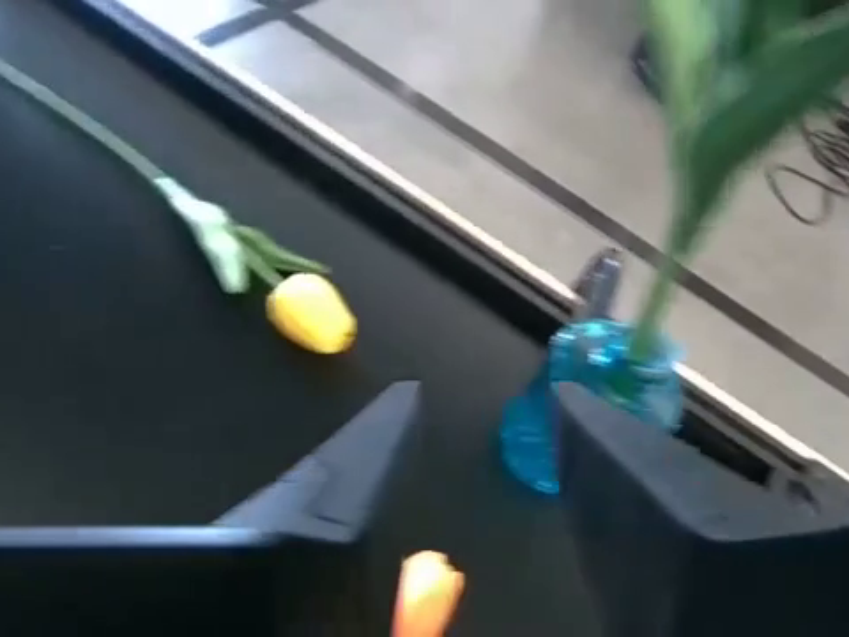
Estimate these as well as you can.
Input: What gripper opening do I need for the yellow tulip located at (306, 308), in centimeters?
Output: 5.0 centimeters
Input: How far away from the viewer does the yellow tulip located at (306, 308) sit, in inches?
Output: 12.2 inches
